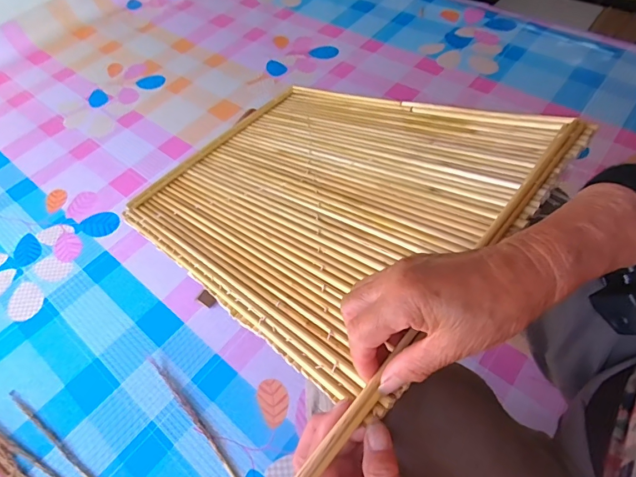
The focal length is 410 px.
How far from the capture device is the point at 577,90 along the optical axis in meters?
0.96

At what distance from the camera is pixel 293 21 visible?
4.140ft

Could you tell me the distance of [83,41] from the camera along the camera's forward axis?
4.115 feet

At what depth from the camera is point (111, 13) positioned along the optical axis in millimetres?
1312

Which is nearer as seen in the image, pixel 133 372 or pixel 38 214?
pixel 133 372

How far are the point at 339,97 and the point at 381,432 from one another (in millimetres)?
481

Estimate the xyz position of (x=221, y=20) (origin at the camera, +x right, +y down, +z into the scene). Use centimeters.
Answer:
(-30.5, -68.9, 128.5)

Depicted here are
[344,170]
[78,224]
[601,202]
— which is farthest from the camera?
[78,224]

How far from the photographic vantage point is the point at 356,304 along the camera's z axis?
0.865 ft

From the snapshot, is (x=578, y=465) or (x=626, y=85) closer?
(x=578, y=465)

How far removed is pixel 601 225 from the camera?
0.773 feet

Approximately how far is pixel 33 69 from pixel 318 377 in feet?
4.48

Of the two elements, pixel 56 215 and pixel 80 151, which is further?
pixel 80 151

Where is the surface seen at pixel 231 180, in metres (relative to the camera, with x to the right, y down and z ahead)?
(-0.114, -0.076, 0.539)

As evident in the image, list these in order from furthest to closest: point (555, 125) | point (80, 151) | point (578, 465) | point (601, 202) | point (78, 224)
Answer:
point (80, 151) → point (78, 224) → point (555, 125) → point (578, 465) → point (601, 202)

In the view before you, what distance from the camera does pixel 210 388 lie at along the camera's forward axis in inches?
27.03

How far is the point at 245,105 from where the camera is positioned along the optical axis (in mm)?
1079

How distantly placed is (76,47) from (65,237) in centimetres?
72.0

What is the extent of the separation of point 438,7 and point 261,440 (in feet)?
3.99

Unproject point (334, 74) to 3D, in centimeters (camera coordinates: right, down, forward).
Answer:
(4.5, -45.3, 112.3)

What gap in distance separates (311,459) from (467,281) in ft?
0.45

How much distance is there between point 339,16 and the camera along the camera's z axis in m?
1.24

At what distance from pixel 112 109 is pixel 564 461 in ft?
3.92
